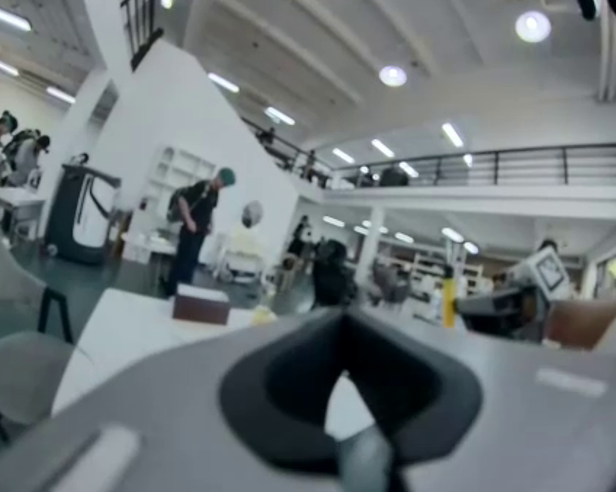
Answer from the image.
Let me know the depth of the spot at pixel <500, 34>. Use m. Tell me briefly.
The depth of the spot at pixel <500, 34> is 2.01 m.
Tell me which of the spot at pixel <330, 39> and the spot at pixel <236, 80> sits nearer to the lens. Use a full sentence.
Comparing the spot at pixel <330, 39> with the spot at pixel <236, 80>, the nearer to the camera is the spot at pixel <330, 39>.
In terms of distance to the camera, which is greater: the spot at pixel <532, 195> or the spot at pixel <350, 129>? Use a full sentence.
Of the spot at pixel <532, 195> and the spot at pixel <350, 129>, the camera is farther from the spot at pixel <350, 129>.
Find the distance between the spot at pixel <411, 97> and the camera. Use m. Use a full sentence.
In camera coordinates, the spot at pixel <411, 97> has a depth of 4.60 m.
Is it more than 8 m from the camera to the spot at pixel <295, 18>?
No
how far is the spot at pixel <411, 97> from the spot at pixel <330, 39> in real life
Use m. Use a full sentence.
The straight-line distance between the spot at pixel <330, 39> and the spot at pixel <411, 97> is 2.79 m.
